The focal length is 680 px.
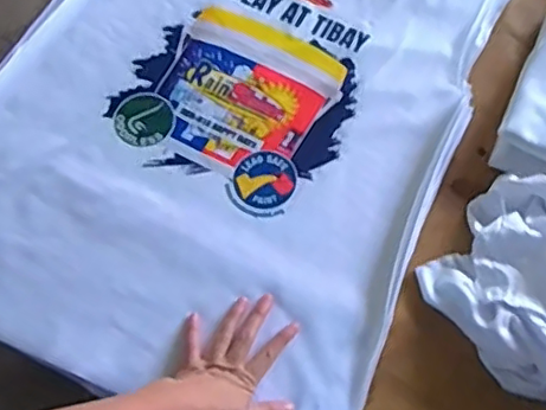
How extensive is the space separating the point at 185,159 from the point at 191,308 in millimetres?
179

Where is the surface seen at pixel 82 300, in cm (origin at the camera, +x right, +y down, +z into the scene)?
(-19.4, 9.7, 73.0)

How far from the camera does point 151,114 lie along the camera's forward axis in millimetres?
827

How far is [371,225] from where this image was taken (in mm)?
764

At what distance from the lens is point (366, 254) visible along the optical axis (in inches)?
29.53

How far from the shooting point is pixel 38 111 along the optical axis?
0.83 metres

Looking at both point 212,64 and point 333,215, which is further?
point 212,64

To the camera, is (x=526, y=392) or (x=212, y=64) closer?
(x=526, y=392)

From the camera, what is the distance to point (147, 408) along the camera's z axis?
1.897 feet

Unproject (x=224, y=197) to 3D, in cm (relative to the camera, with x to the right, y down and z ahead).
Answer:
(-5.3, -0.9, 77.8)

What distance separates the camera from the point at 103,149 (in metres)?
0.81

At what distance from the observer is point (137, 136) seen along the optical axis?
0.81 meters

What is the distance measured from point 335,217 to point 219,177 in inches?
5.57

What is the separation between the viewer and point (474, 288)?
0.72m

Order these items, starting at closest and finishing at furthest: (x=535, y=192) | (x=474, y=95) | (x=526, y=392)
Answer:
(x=526, y=392) < (x=535, y=192) < (x=474, y=95)

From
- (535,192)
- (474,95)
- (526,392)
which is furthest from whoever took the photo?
(474,95)

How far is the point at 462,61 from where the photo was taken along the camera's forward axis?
2.796ft

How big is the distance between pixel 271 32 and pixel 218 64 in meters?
0.09

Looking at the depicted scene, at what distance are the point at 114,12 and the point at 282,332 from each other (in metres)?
0.46

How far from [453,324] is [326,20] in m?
0.42

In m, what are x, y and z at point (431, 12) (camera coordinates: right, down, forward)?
(0.210, -0.255, 0.878)

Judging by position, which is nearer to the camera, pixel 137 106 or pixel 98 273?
pixel 98 273

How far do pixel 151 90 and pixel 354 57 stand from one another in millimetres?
256
